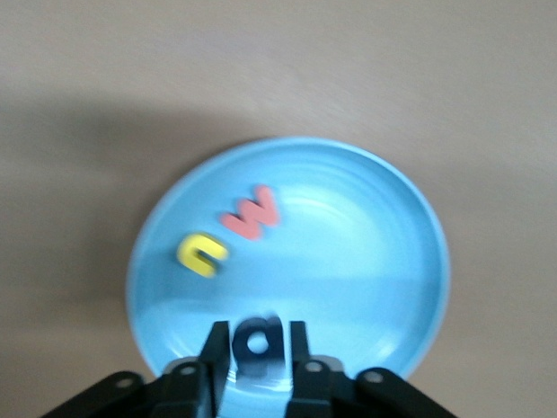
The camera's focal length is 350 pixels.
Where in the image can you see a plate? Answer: [352, 255]
